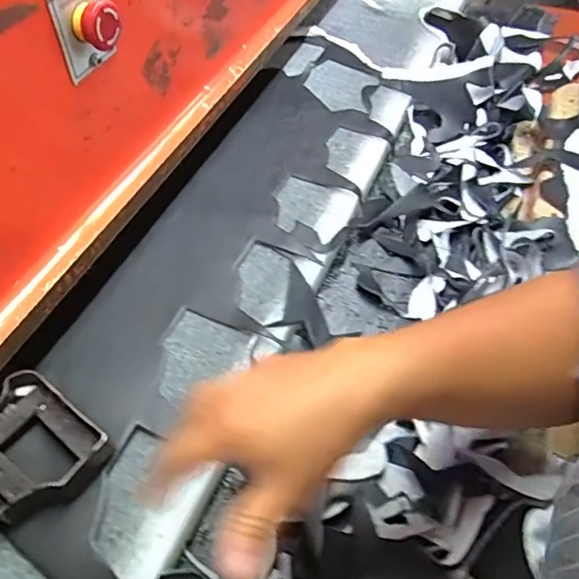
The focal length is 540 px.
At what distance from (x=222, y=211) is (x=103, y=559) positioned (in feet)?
1.212

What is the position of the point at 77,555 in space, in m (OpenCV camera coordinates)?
(-0.151, 0.188, 0.398)

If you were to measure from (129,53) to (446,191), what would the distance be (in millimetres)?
392

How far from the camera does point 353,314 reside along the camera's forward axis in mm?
577

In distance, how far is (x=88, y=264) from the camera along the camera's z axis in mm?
495

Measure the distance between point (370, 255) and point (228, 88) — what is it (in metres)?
0.270

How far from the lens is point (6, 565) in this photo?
0.398m

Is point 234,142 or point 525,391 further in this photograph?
point 234,142

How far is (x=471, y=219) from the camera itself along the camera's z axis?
610 mm

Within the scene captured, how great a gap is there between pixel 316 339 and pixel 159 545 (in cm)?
21.3

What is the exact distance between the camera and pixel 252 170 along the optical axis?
659 millimetres

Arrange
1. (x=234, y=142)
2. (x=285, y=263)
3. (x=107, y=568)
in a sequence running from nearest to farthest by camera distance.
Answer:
(x=107, y=568) → (x=285, y=263) → (x=234, y=142)

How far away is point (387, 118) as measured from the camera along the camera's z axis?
0.740m

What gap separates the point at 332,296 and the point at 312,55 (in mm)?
433

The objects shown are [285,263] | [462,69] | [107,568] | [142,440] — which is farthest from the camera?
[462,69]

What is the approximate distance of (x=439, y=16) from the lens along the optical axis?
850mm

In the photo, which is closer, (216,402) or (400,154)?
(216,402)

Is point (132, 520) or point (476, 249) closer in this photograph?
point (132, 520)

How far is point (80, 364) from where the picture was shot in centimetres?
50.4

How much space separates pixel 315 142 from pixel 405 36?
309 millimetres

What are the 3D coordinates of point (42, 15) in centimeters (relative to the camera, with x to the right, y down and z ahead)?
(-18.1, -20.1, 37.4)

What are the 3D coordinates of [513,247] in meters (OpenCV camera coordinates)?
(0.216, -0.042, 0.535)

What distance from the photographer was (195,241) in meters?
0.604
